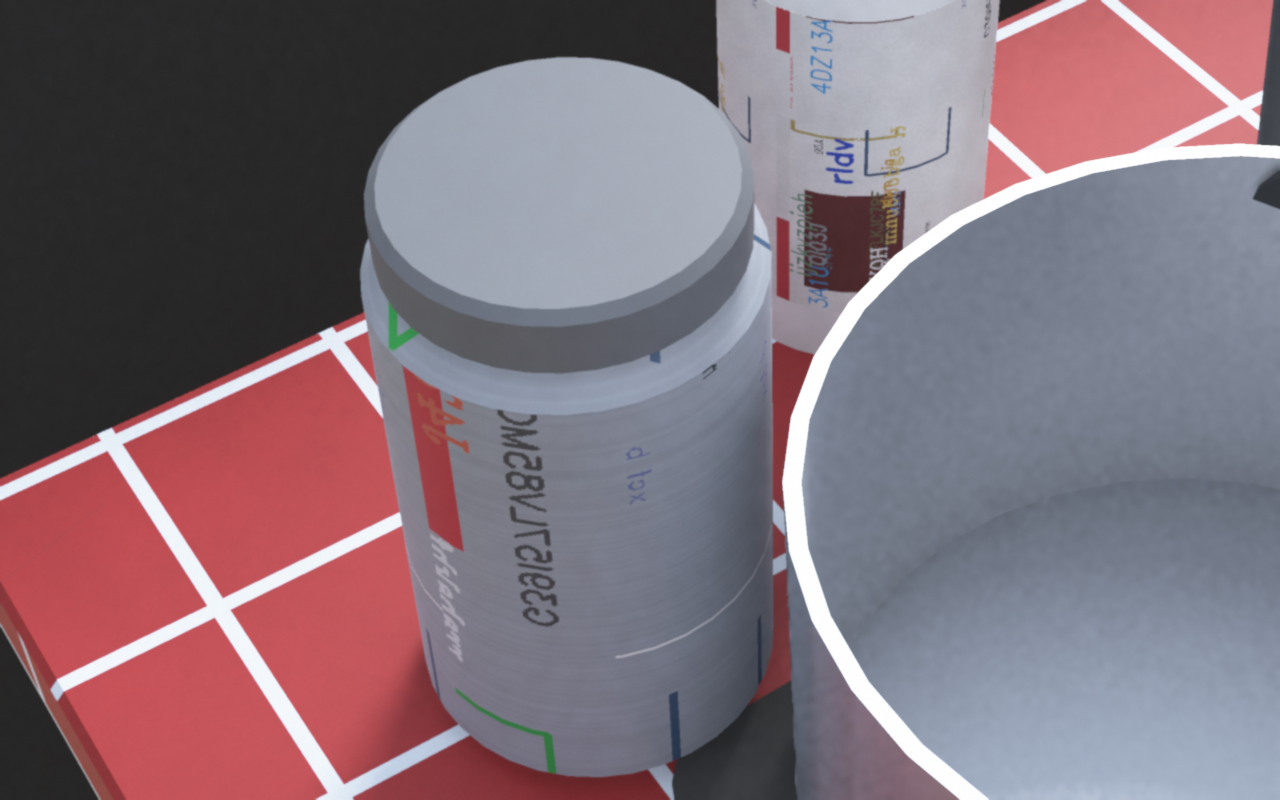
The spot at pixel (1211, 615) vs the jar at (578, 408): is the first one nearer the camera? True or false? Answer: False.
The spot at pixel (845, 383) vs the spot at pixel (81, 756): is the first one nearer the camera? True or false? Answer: True.
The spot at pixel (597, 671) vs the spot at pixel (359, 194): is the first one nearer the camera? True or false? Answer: True.
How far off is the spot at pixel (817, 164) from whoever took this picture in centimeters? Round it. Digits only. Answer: 53
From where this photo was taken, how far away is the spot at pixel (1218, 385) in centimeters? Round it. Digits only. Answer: 52
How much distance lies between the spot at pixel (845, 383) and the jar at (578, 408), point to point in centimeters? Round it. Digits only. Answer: 6
